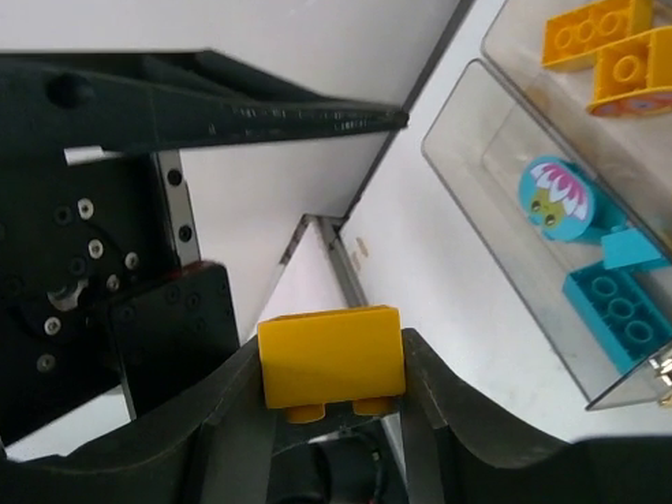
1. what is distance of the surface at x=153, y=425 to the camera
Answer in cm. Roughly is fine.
Roughly 8 cm.
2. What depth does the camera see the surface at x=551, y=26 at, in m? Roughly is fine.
It's about 0.35 m away.
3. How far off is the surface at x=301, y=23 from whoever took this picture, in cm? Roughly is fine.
That's 51 cm.
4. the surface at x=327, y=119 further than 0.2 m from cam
No
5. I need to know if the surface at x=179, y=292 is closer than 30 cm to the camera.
Yes
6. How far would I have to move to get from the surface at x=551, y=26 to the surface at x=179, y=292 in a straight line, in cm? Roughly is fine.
Roughly 30 cm.
